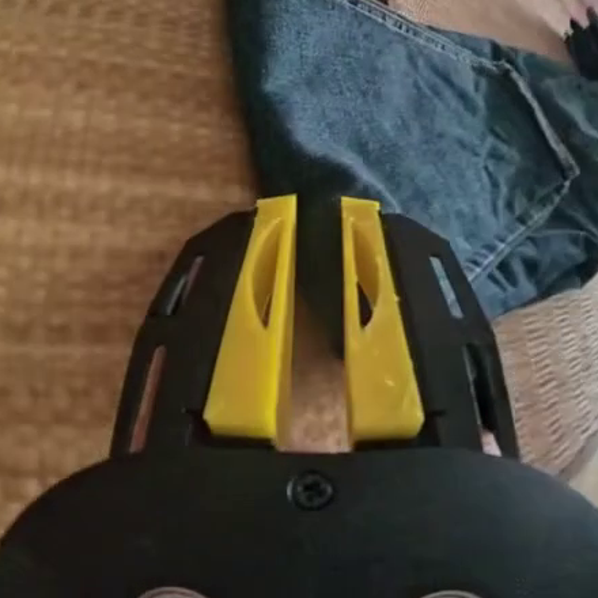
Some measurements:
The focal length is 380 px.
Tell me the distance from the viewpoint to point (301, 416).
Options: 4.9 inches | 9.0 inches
9.0 inches
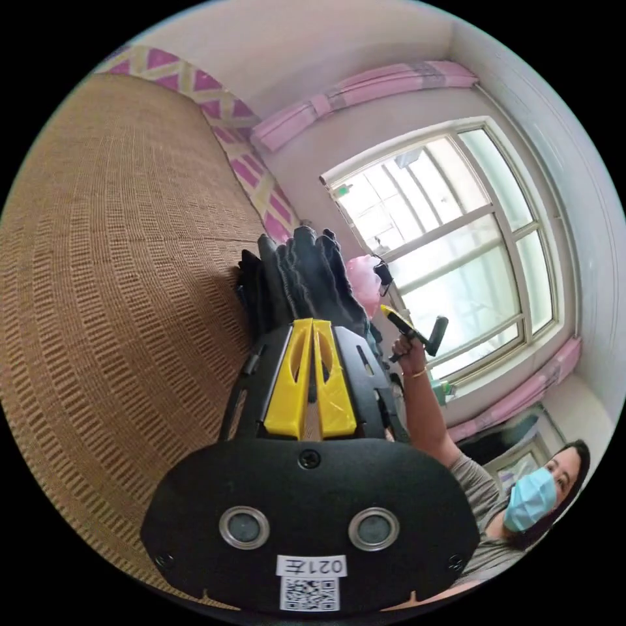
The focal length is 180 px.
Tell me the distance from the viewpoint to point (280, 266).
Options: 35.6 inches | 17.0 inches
17.0 inches
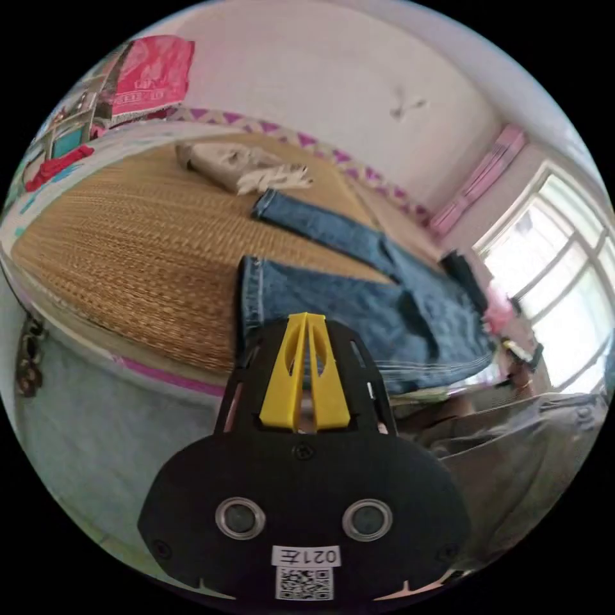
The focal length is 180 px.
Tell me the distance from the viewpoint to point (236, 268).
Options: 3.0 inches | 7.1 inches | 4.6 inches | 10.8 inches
10.8 inches
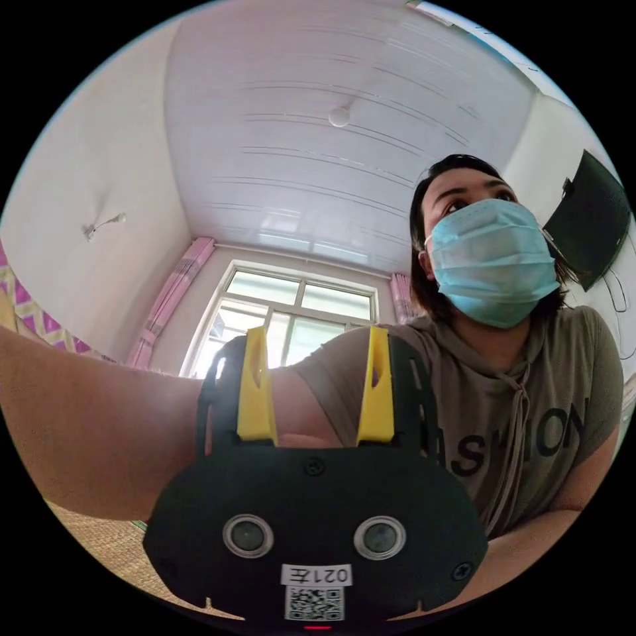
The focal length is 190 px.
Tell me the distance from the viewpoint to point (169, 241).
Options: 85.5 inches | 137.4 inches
85.5 inches
